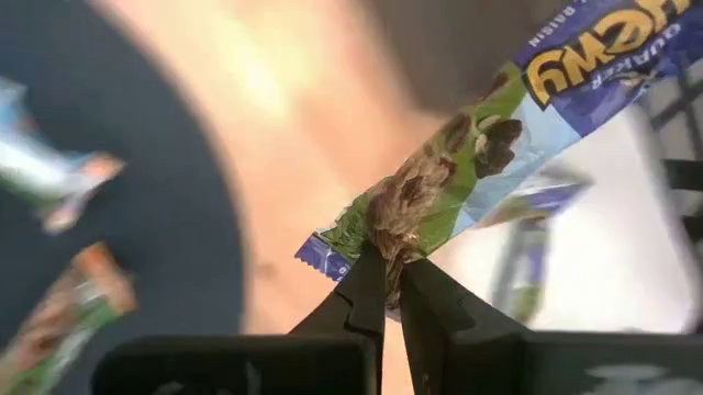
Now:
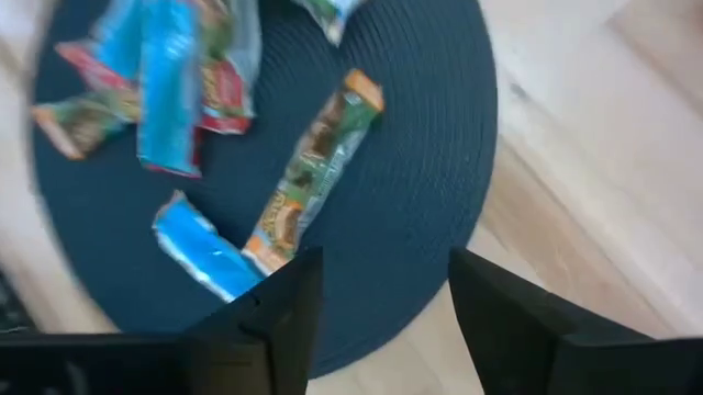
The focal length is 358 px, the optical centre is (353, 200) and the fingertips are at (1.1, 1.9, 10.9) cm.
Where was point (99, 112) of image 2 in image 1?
out of view
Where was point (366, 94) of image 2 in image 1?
[108, 285]
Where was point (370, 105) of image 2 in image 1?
[113, 303]
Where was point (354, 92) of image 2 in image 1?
[91, 280]
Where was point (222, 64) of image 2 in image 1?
out of view
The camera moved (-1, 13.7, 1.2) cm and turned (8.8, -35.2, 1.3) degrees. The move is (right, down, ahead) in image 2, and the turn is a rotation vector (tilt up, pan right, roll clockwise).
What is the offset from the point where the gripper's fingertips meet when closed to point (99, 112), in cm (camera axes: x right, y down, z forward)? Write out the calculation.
Same point in image 1: out of view, so can't triangulate
Depth by eye ≈ 25.6 cm
Right of the camera ≈ -18.4 cm
Down from the camera ≈ -6.4 cm
From the fingertips = (right, down, depth) − fingertips = (-18.4, -6.4, 25.6) − (1.1, 1.9, 10.9) = (-19.5, -8.3, 14.7) cm
Is that point where the fingertips would close? no
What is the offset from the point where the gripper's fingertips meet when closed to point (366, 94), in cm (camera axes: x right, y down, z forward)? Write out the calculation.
Same point in image 1: (108, 285)
Lens distortion: small
Without the rotation = (108, 285) rotated by (-8.8, 35.2, -1.3) degrees = (356, 329)
Parallax in y = 329 − 94 = 235 px
Pixels from centre = 329 − 200 = 129 px
Depth = (focal length × move down − pixels from centre × move ahead) ÷ parallax = (358 × 13.7 − 129 × 1.2) ÷ 235 = (4904.6 − 154.8) ÷ 235 = 4749.8 ÷ 235 = 20.2 cm
Right of the camera = (x − centre x) × depth ÷ focal length = (366 − 353) × 20.2 ÷ 358 = 0.7 cm
Down from the camera = (y − centre y) × depth ÷ focal length = (94 − 200) × 20.2 ÷ 358 = -6.0 cm
From the fingertips = (right, down, depth) − fingertips = (0.7, -6.0, 20.2) − (1.1, 1.9, 10.9) = (-0.4, -7.9, 9.3) cm
Is that point where the fingertips would close? no
